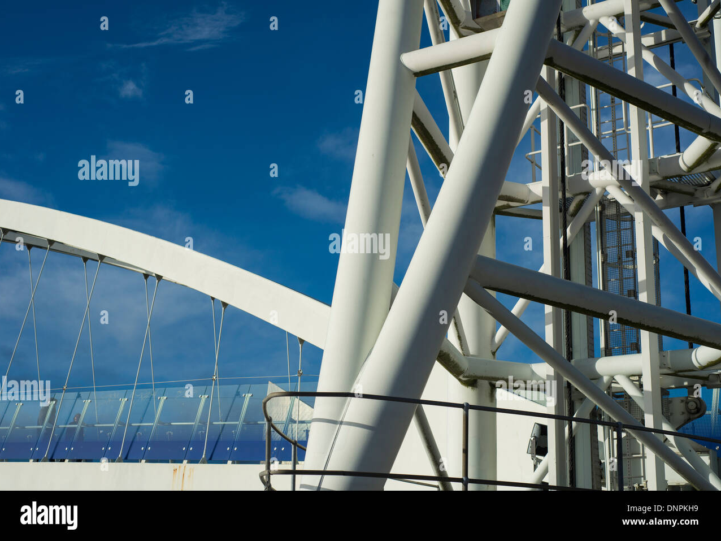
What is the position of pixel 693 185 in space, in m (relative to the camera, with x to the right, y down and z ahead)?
(5.94, -1.51, 13.82)

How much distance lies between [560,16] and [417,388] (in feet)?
26.6

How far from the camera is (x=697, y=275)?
10.8 meters

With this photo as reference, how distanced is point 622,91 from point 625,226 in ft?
22.0

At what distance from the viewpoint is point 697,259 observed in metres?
9.35

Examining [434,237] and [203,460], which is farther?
[203,460]

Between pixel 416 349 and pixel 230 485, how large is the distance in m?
13.0

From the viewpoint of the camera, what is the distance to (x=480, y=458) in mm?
10057

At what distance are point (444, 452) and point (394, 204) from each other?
9.18 meters

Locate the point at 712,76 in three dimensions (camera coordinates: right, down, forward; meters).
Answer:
(5.20, -2.87, 11.44)

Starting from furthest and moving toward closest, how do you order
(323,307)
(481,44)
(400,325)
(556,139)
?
(323,307)
(556,139)
(481,44)
(400,325)

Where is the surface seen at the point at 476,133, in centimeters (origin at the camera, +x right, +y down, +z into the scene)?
(96, -114, 641)

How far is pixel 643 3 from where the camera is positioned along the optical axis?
14.2 meters

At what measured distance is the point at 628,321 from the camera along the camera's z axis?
25.3 ft

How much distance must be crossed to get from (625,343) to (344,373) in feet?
28.0

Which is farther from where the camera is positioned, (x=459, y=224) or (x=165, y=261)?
(x=165, y=261)

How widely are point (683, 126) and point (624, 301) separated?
263 centimetres

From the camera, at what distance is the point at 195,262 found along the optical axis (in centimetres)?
1956

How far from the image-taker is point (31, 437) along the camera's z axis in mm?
23923

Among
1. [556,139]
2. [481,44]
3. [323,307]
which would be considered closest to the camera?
[481,44]

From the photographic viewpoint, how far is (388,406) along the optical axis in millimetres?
6153

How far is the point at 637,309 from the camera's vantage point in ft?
25.3

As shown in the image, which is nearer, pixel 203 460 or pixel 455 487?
pixel 455 487
